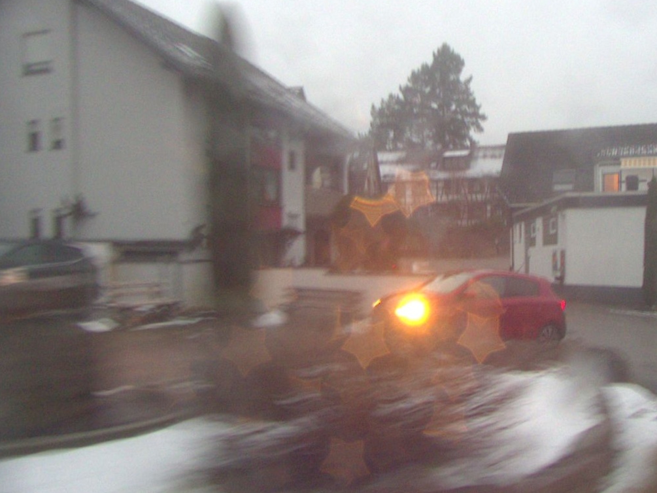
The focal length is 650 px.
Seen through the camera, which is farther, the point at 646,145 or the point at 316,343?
the point at 646,145

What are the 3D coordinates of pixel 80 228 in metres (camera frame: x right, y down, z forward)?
(-7.87, -0.52, 21.75)

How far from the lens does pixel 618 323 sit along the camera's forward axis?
1642 cm

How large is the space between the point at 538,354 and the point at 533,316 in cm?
272

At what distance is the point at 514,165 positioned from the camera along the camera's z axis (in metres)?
37.6

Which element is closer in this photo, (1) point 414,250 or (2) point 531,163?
(2) point 531,163

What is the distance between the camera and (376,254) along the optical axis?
20.6m

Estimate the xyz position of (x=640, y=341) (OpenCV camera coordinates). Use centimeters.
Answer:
(663, 193, 1309)

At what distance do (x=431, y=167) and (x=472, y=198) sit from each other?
5.80m

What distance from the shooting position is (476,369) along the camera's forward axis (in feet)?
28.1

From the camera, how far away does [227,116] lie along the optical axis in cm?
682

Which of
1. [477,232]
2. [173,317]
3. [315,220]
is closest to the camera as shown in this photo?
[173,317]

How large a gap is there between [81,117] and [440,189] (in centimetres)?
5122

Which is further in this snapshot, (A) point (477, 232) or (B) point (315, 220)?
(A) point (477, 232)

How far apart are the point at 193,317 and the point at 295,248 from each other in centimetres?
1976

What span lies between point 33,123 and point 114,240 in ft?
25.4

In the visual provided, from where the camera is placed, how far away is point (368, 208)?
1816cm

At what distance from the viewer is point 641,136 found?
35.9 metres

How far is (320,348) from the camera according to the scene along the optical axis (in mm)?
4006

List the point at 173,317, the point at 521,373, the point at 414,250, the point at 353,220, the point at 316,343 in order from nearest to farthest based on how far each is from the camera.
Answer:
the point at 316,343, the point at 173,317, the point at 521,373, the point at 353,220, the point at 414,250

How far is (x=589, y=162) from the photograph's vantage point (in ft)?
117

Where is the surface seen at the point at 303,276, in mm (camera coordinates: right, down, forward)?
(-577, 705, 15648)

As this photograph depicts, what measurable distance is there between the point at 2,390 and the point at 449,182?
56.8 m
